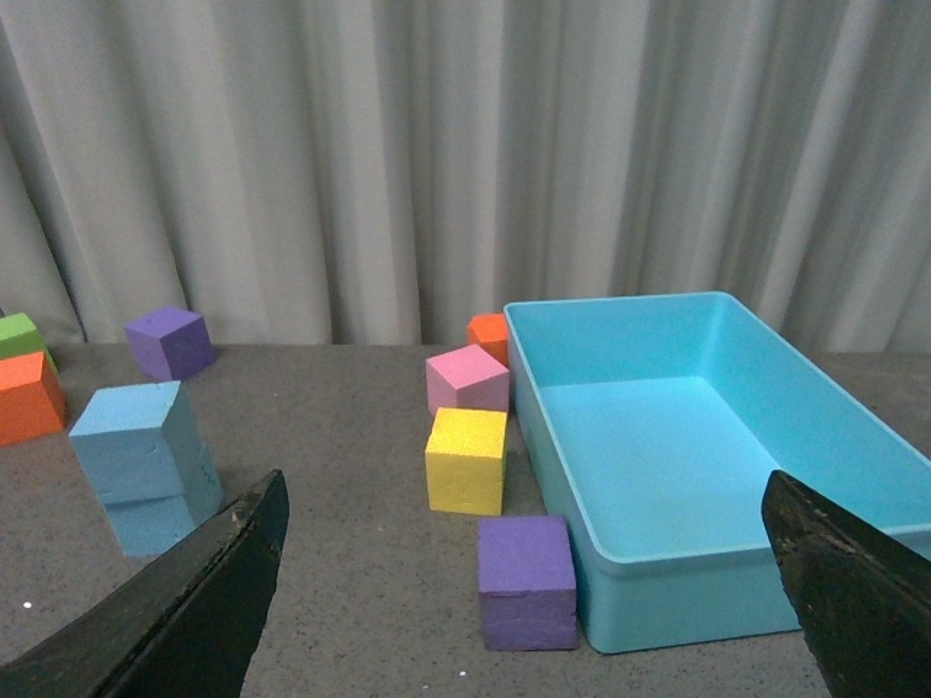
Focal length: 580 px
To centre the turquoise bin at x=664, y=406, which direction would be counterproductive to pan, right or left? left
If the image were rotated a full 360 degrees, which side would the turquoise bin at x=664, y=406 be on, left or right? right
